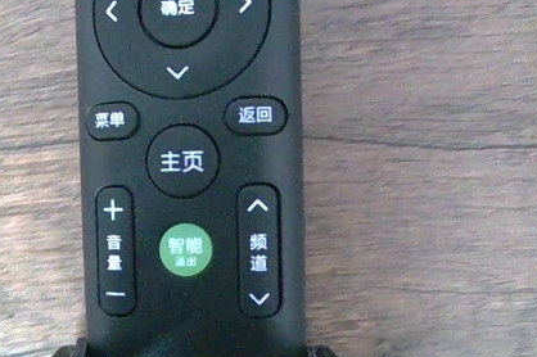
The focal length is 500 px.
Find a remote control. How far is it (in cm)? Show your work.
Location: (186, 3)
Opposite edges: (82, 198), (300, 193)
Apparent size = √((300 - 82)² + (198 - 193)²) = 218 px
True size ≈ 3.7 cm
Depth = focal length × true size / apparent size = 500 × 3.7 / 218 = 8.5 cm
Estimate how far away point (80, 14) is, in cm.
8.4
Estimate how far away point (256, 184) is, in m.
0.08
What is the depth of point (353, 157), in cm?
9.6
